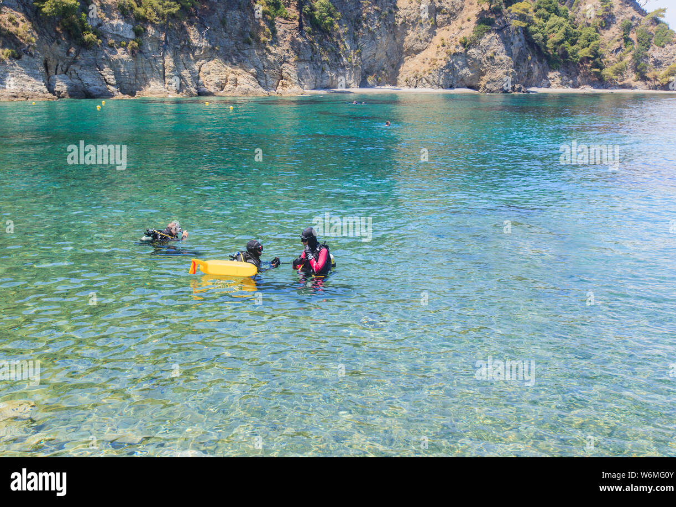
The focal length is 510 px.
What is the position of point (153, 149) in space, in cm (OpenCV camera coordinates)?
(-1273, -719, 3542)

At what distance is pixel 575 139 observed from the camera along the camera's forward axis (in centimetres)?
4499

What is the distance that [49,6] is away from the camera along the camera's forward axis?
6674cm

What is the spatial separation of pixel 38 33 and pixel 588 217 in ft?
241

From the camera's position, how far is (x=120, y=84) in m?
75.8

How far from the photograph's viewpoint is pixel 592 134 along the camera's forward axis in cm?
4837

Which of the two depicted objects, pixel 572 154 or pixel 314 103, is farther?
pixel 314 103

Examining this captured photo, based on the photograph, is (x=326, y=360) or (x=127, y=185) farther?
(x=127, y=185)

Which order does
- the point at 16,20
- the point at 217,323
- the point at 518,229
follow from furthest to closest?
the point at 16,20
the point at 518,229
the point at 217,323

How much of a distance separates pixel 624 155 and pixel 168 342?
36738 millimetres

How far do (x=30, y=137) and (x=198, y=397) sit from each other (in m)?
37.0

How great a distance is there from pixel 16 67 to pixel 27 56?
2.19 metres

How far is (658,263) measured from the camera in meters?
16.1

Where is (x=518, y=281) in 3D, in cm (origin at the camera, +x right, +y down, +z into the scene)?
(518, 79, 1458)

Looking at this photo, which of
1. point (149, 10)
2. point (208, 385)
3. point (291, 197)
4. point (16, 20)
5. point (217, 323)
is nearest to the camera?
point (208, 385)

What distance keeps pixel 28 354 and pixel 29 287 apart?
3.63 m

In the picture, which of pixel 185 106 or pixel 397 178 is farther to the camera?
pixel 185 106

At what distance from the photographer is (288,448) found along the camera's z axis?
25.8 ft

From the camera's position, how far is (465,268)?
614 inches

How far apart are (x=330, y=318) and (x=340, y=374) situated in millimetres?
2464

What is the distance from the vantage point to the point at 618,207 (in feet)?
74.0

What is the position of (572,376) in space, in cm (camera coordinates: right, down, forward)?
(456, 240, 991)

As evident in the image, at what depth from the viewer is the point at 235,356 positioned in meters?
10.4
